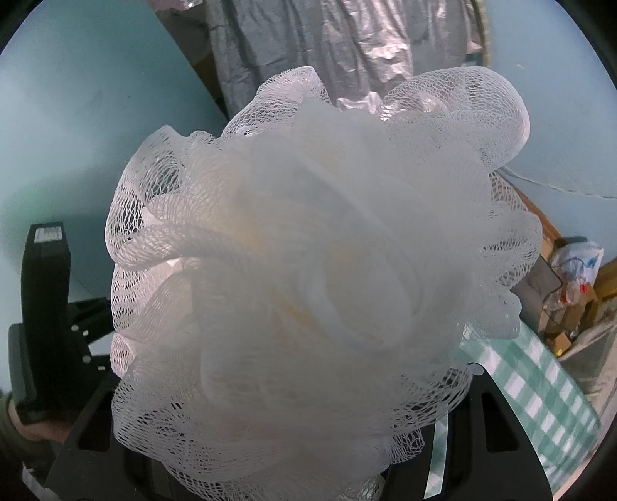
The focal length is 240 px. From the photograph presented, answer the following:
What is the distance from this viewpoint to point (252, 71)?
21.8cm

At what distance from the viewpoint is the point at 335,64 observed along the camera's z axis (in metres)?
0.28

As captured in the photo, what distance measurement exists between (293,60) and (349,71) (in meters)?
0.11

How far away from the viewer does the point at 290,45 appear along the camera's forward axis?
0.737ft

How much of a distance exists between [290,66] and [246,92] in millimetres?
77

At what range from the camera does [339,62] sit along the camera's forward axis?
28.1 centimetres

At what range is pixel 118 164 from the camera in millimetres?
219

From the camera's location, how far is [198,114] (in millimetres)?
257

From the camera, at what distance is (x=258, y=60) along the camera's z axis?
206mm

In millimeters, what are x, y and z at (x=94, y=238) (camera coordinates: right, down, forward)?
(-290, -16, 246)

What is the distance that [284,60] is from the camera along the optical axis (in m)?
0.24

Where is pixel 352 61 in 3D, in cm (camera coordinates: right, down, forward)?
(8.6, -29.8, 28.2)

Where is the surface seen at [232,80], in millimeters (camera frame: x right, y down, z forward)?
(-75, -192, 212)

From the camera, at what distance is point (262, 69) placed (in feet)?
0.75
